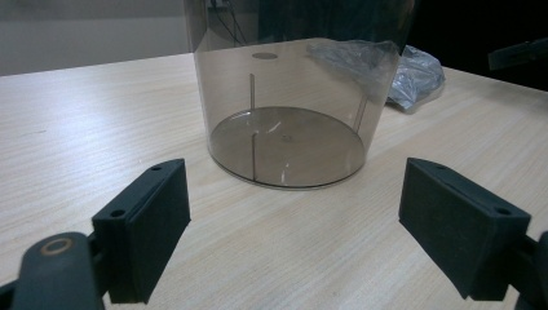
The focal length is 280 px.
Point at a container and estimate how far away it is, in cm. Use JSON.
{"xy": [297, 57], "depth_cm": 15.5}
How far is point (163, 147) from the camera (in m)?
0.242
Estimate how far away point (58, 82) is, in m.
0.363
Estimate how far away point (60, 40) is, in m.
1.283
